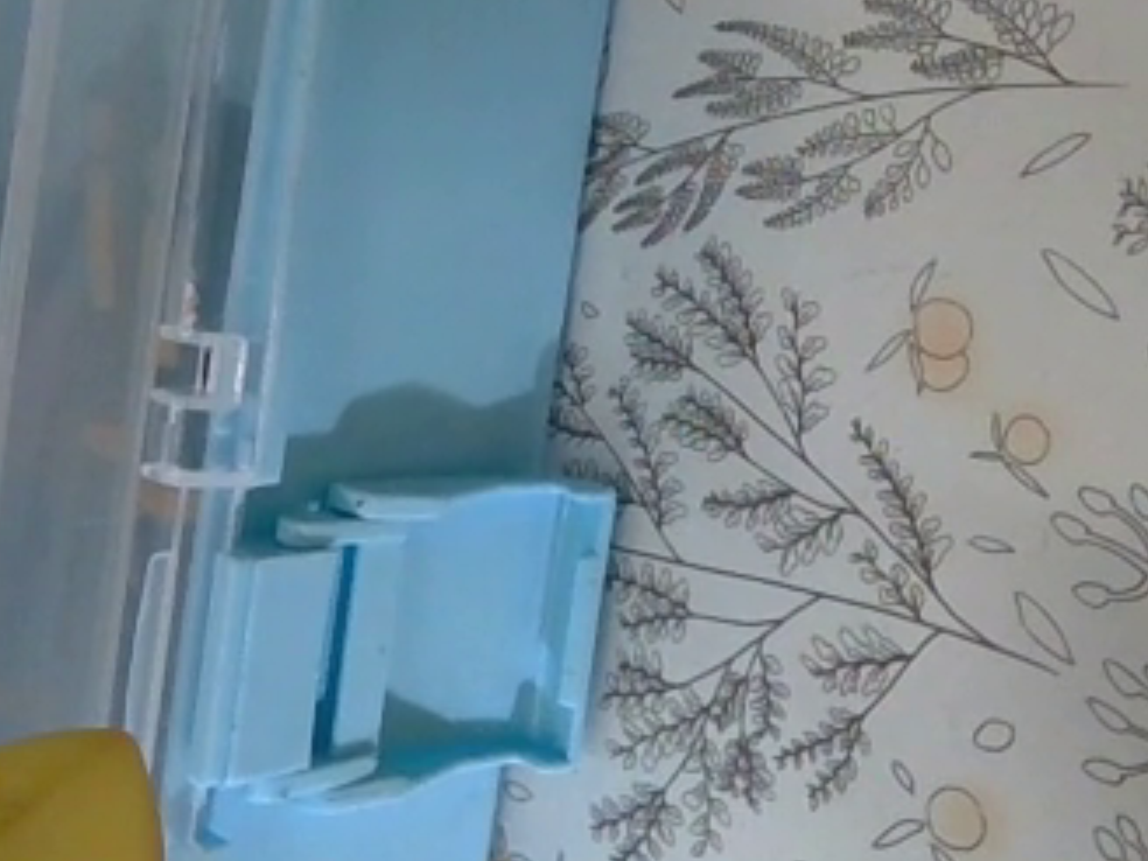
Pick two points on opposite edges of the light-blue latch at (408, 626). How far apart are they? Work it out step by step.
Actual size ~ 4.8 cm
Opposite edges: (403, 789), (414, 484)
Apparent size = sqrt((414 - 403)**2 + (789 - 484)**2) = 305 px
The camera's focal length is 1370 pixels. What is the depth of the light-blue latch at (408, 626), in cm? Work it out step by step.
Depth = focal length * actual size / apparent size = 1370 * 4.8 / 305 = 21.6 cm
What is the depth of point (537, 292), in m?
0.232
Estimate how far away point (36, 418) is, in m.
0.171
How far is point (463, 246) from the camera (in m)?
0.215
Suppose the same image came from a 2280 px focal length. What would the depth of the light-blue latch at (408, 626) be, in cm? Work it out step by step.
Depth = focal length * actual size / apparent size = 2280 * 4.8 / 305 = 35.9 cm
